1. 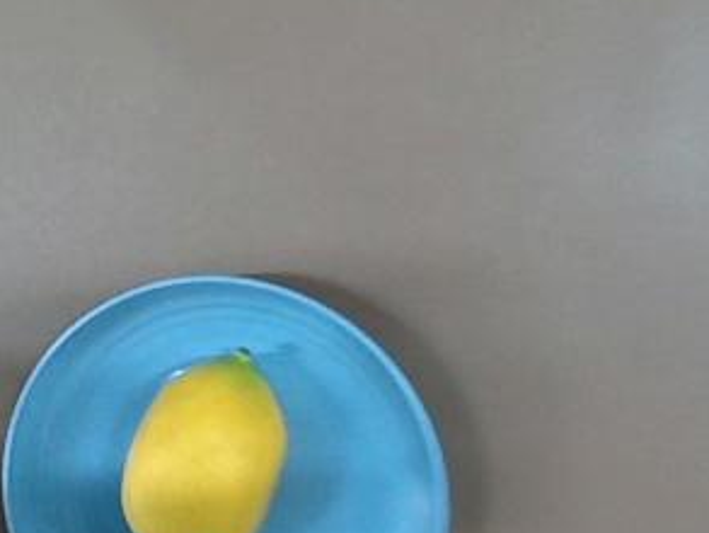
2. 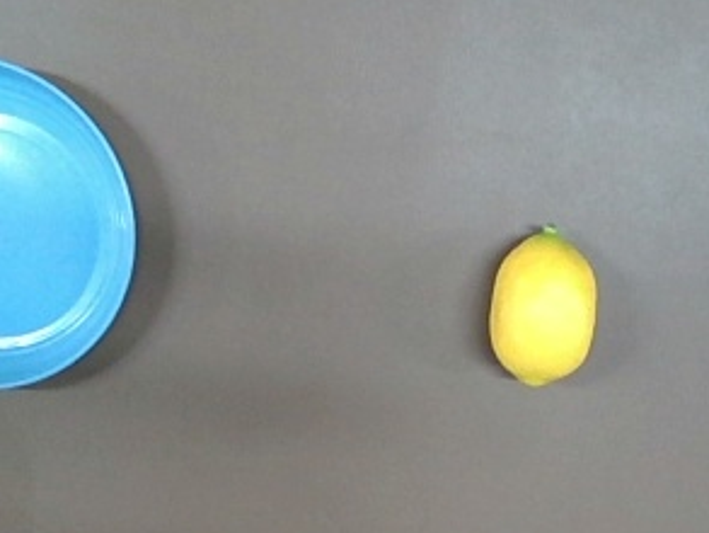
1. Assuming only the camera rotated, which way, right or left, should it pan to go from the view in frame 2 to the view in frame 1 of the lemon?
right
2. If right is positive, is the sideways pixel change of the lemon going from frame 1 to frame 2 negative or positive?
positive
